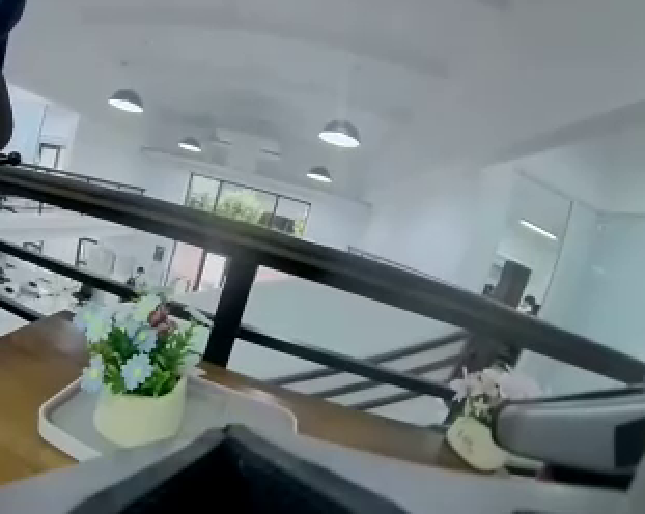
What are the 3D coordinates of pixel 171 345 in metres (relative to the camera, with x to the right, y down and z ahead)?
(-0.159, 0.097, 0.301)

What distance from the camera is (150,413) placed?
28.0cm

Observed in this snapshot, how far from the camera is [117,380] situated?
256 millimetres

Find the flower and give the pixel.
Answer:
[139, 363]

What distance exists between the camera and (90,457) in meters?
0.229

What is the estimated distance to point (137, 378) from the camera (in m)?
0.249

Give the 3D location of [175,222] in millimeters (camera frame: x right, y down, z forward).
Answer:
(-307, -78, 610)

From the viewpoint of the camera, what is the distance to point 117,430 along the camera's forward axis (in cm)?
26.5

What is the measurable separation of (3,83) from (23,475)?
522 mm

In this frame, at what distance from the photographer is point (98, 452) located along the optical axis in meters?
0.233

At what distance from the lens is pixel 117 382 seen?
25.6 cm

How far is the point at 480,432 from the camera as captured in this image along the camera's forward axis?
0.556 metres
